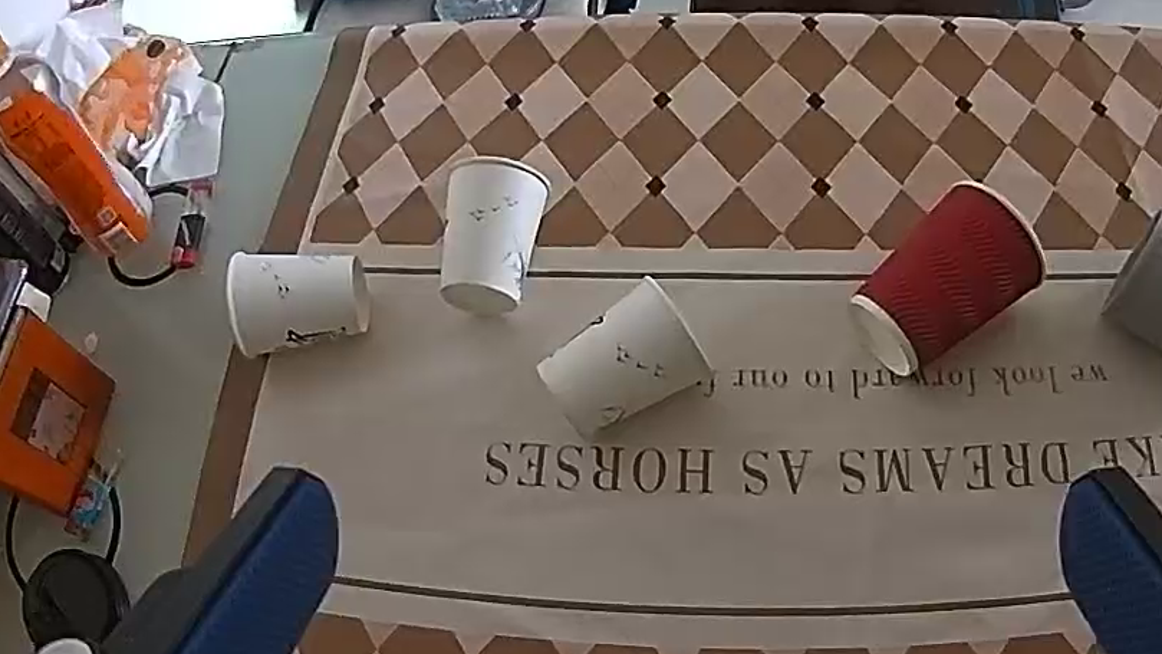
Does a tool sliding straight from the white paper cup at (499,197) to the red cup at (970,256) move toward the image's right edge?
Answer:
Yes.
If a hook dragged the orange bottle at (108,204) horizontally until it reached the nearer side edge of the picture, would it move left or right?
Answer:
Left.
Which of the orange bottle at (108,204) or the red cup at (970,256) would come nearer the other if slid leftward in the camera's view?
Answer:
The red cup.
